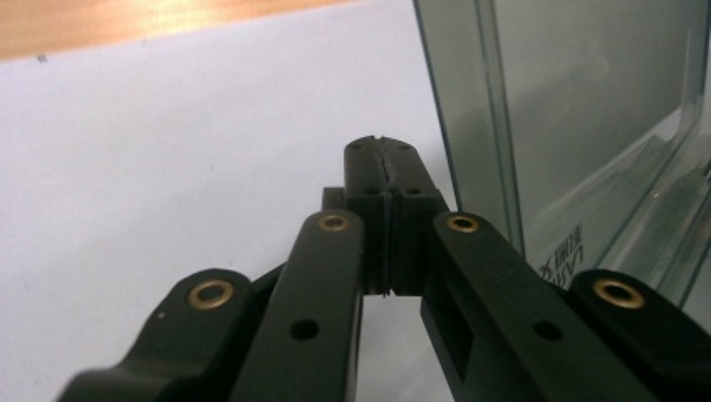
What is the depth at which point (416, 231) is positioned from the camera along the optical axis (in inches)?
3.55

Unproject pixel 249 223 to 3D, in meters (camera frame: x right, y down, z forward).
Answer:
(-0.041, 0.009, 0.140)

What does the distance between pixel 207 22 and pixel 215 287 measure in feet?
0.66

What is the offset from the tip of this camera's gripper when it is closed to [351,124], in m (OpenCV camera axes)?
(-0.007, -0.032, 0.066)

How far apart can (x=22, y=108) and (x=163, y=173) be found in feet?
0.20

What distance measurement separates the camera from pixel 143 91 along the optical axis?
0.515ft

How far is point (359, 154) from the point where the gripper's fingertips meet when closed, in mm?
12

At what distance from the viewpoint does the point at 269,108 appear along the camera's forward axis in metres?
0.17

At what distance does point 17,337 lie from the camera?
10.6 centimetres

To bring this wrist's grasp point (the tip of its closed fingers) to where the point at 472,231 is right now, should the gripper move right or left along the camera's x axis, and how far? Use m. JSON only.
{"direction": "right", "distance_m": 0.021}

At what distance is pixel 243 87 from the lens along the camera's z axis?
17.1 centimetres

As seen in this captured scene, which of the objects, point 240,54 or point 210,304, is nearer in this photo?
point 210,304

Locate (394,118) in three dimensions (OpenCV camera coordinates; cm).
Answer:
(2.0, -4.2, 18.2)

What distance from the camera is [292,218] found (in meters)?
0.14

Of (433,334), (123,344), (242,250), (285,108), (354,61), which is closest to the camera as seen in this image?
(433,334)

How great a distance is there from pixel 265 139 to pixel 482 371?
129 millimetres

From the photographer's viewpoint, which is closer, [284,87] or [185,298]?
[185,298]

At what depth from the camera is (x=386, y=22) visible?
21.9 cm

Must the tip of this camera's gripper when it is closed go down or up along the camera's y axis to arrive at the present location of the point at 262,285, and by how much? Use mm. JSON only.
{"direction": "down", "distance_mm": 21}

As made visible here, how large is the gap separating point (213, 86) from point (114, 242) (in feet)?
0.27

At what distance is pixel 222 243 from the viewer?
13.3 centimetres

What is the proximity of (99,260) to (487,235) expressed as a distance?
122mm

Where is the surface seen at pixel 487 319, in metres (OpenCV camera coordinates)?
(0.021, 0.019, 0.057)

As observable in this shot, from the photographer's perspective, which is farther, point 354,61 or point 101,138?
point 354,61

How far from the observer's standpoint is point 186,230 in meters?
0.13

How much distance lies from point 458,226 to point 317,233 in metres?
0.03

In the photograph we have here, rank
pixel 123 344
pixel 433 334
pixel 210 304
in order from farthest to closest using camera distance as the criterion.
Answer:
pixel 123 344
pixel 433 334
pixel 210 304
